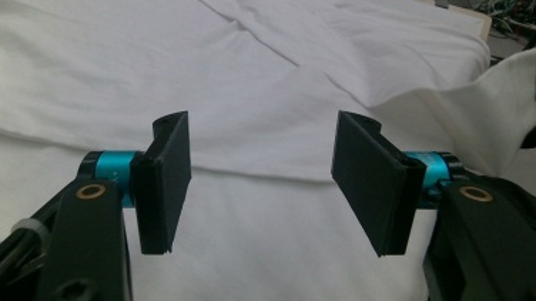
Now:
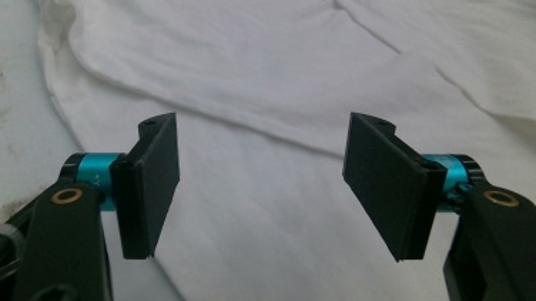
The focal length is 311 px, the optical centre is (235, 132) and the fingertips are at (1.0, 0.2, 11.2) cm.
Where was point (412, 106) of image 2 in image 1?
[307, 116]
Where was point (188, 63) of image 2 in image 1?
[93, 103]
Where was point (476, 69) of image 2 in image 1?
[362, 73]
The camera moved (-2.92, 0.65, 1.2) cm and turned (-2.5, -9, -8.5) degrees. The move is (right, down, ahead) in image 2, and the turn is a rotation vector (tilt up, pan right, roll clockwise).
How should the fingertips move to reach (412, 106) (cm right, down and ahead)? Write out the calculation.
Match in image 1: (307, 116)
Lens distortion: small
With the camera's turn undone = (307, 116) rotated by (2.5, 9, 8.5) degrees = (364, 116)
Parallax in x = 364 - 412 = -48 px
Pixels from centre = 364 - 235 = 129 px
Depth = (focal length × move right - pixels from centre × move ahead) / parallax = (311 × (-2.92) - 129 × 1.2) / (-48) = (-908.12 - 154.8) / (-48) = -1062.92 / (-48) = 22.1 cm
Right of the camera = (x - centre x) × depth / focal length = (412 - 235) × 22.1 / 311 = 12.6 cm
Down from the camera = (y - centre y) × depth / focal length = (106 - 132) × 22.1 / 311 = -1.8 cm
From the fingertips = (right, down, depth) - fingertips = (12.6, -1.8, 22.1) - (1.0, 0.2, 11.2) = (11.6, -2.0, 10.9) cm
Is that point where the fingertips would close? no
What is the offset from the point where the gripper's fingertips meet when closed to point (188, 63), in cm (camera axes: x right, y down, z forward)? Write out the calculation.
Match in image 1: (93, 103)
Lens distortion: small
With the camera's turn undone = (93, 103) rotated by (2.5, 9, 8.5) degrees = (154, 75)
Parallax in x = 154 - 188 = -34 px
Pixels from centre = 154 - 235 = -81 px
Depth = (focal length × move right - pixels from centre × move ahead) / parallax = (311 × (-2.92) - (-81) × 1.2) / (-34) = (-908.12 - (-97.2)) / (-34) = -810.92 / (-34) = 23.9 cm
Right of the camera = (x - centre x) × depth / focal length = (188 - 235) × 23.9 / 311 = -3.6 cm
Down from the camera = (y - centre y) × depth / focal length = (63 - 132) × 23.9 / 311 = -5.3 cm
From the fingertips = (right, down, depth) - fingertips = (-3.6, -5.3, 23.9) - (1.0, 0.2, 11.2) = (-4.6, -5.5, 12.7) cm
Is that point where the fingertips would close? no
